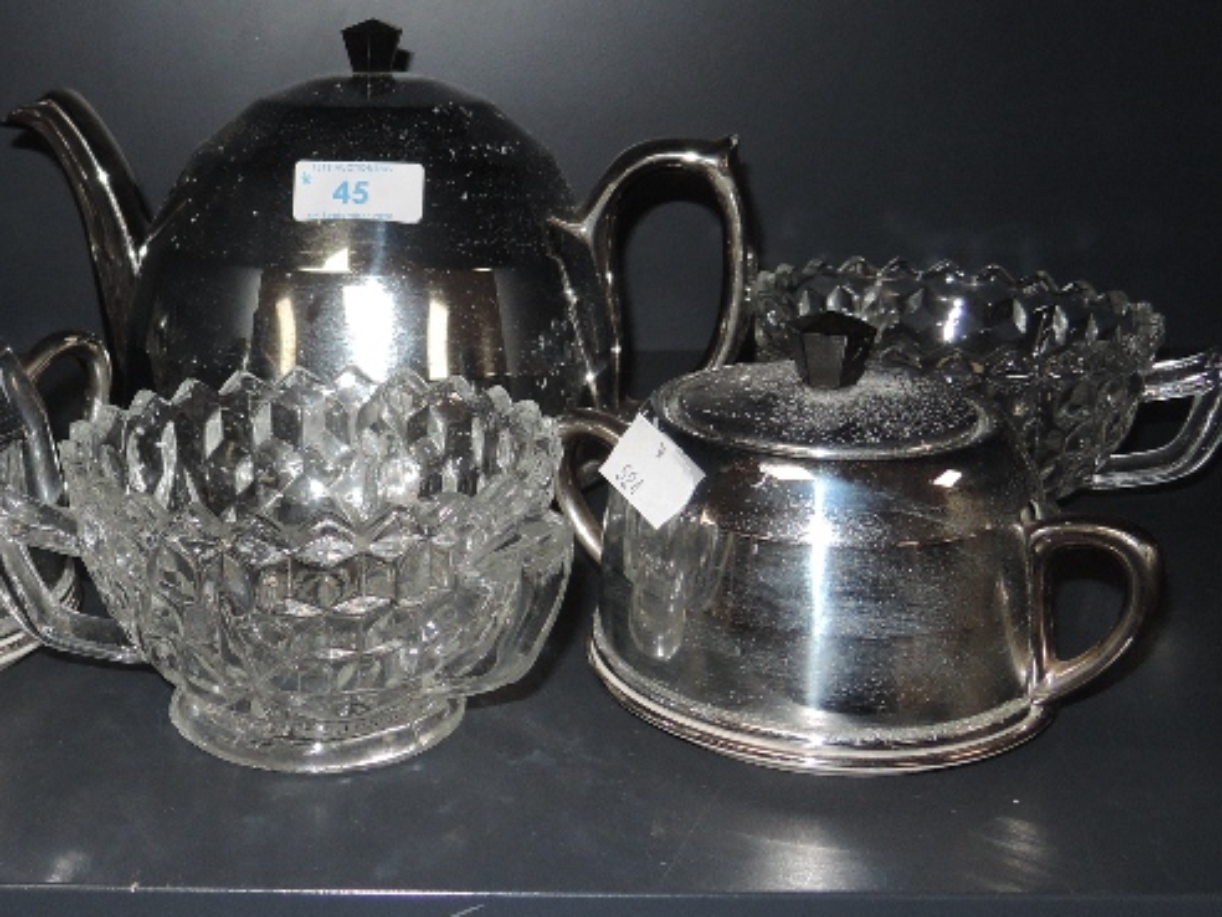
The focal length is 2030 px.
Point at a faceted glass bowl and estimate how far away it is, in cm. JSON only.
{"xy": [324, 555], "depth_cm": 51.9}
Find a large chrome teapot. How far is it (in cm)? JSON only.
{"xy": [373, 242], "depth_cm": 67.5}
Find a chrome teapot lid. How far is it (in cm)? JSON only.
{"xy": [823, 401], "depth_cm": 55.5}
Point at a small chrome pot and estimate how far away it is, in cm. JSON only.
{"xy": [835, 567], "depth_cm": 52.3}
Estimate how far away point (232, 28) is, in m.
0.890
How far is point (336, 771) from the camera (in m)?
0.541
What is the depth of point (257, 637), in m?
0.532
